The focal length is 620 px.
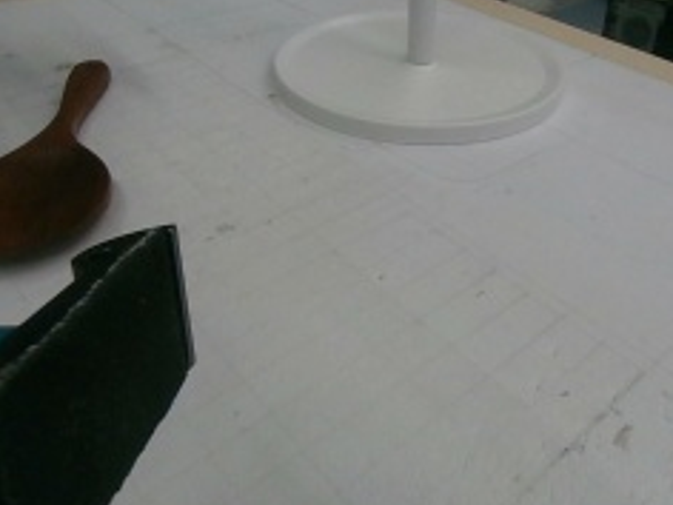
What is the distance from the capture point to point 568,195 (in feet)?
1.064

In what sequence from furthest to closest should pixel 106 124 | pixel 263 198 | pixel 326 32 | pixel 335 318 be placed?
pixel 326 32 → pixel 106 124 → pixel 263 198 → pixel 335 318

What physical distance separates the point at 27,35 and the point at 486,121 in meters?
0.375

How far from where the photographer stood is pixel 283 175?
34.8cm

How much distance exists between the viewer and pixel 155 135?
38.5cm

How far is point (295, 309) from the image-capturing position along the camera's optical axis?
26.7 centimetres

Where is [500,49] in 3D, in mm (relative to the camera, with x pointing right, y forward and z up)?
(126, 457, 156)

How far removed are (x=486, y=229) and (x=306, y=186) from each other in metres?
0.100

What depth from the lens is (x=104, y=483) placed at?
0.236ft

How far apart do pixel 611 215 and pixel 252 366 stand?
196 millimetres

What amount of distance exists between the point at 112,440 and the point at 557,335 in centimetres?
20.9

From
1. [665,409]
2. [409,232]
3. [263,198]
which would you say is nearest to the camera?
[665,409]

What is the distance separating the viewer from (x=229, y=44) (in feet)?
1.623

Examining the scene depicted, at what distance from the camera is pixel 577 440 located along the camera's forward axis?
210 millimetres

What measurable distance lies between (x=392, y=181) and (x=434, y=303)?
9.7 centimetres

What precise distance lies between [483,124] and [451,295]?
0.142 metres

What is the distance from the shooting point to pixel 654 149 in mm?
358

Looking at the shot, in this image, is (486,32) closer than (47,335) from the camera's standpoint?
No

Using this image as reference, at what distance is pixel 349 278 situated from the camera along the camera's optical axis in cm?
28.1

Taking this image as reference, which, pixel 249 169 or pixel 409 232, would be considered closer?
pixel 409 232

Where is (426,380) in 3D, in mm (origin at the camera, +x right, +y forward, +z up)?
(34, 234, -48)

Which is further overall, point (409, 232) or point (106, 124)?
point (106, 124)

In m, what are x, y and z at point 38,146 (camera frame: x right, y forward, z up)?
(-0.158, 0.352, 0.057)
